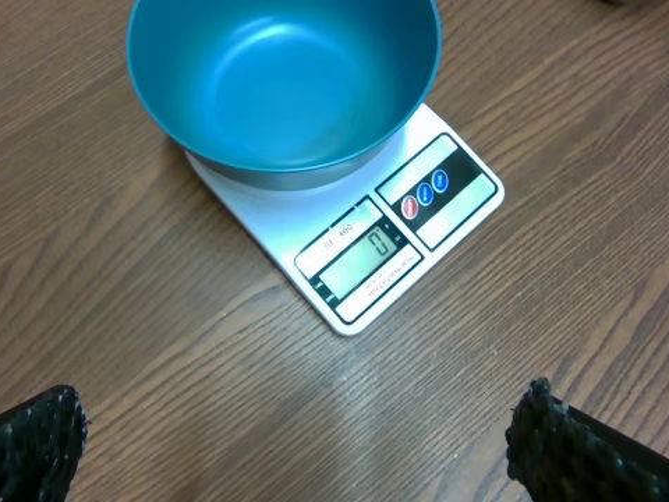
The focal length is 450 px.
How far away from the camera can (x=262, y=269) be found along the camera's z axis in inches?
11.93

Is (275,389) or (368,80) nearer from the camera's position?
(275,389)

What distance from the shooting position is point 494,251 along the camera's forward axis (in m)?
0.32

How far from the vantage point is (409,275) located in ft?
0.96

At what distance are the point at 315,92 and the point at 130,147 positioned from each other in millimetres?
144

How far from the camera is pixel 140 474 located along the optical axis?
10.32 inches

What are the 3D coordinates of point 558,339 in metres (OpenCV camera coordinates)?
(0.144, 0.057, 0.300)

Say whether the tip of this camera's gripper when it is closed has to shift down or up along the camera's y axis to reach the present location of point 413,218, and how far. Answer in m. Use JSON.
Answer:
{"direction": "up", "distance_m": 0.055}

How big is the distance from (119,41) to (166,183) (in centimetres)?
13.6

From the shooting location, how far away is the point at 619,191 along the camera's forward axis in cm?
33.4

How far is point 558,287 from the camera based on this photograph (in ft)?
1.02

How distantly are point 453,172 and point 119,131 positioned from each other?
0.802 ft

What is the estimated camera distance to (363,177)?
0.30 meters

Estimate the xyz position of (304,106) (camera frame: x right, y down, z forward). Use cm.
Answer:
(-2.0, -9.4, 29.6)

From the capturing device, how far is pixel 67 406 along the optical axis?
87mm

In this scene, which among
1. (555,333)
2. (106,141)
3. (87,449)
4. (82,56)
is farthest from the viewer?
(82,56)

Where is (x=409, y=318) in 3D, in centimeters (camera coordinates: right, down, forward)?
(4.8, 4.4, 29.9)

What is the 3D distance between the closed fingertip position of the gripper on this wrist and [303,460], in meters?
0.20

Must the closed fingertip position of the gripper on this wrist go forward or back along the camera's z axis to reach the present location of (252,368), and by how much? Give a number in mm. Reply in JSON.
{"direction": "forward", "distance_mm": 189}

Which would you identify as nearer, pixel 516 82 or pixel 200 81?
pixel 200 81

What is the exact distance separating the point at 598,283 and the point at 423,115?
0.16 metres

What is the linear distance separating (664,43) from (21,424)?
1.565 feet

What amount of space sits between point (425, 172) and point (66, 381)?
270 mm

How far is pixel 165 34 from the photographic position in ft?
0.84

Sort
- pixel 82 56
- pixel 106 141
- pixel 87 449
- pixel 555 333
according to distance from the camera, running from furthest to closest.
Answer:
pixel 82 56, pixel 106 141, pixel 555 333, pixel 87 449

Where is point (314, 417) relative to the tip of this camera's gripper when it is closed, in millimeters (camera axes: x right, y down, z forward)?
(-6, 68, 183)

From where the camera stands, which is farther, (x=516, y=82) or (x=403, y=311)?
(x=516, y=82)
